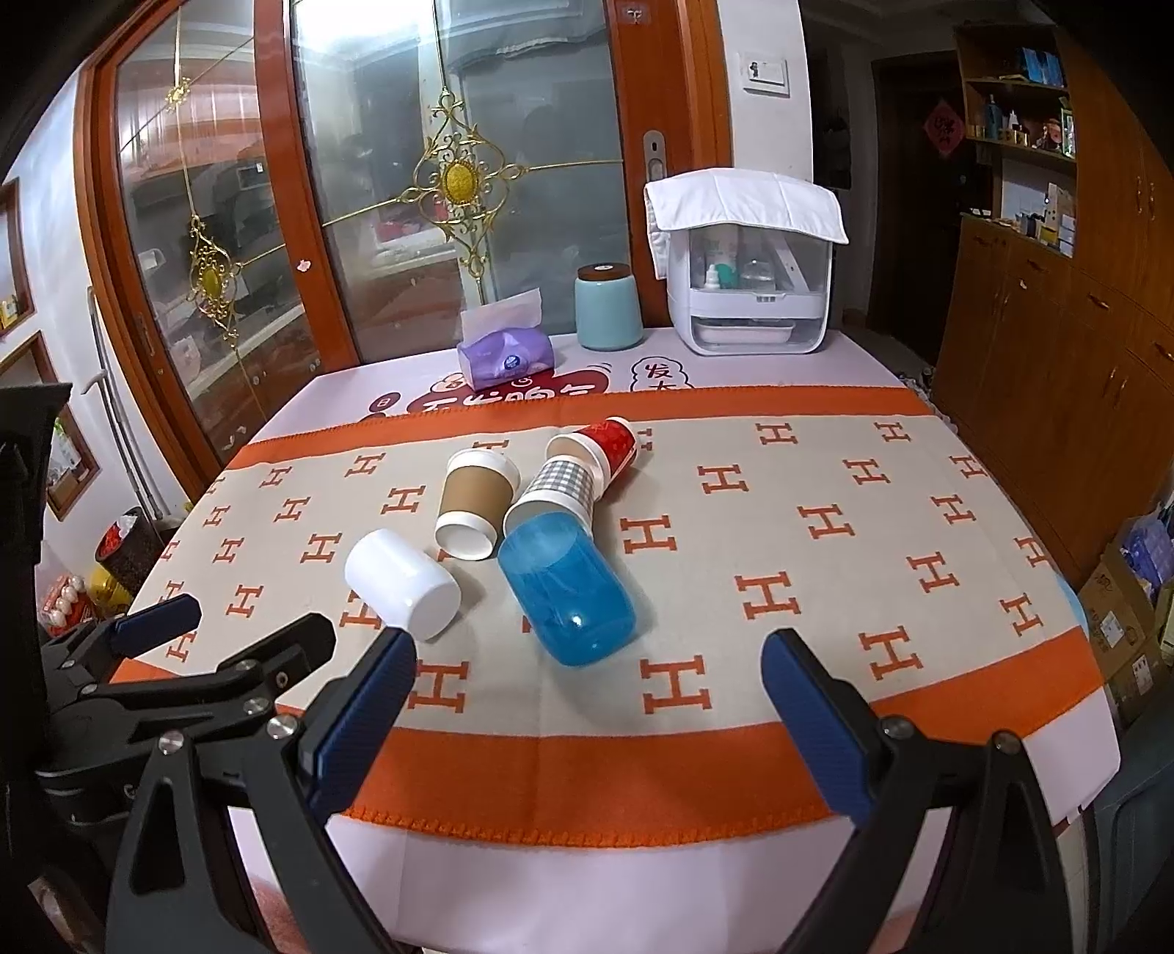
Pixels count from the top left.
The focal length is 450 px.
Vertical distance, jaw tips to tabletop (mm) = 178
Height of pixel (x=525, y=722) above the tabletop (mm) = 0
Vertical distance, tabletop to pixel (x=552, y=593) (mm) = 47
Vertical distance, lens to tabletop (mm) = 291
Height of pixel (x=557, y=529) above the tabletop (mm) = 61
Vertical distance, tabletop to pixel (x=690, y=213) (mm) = 236
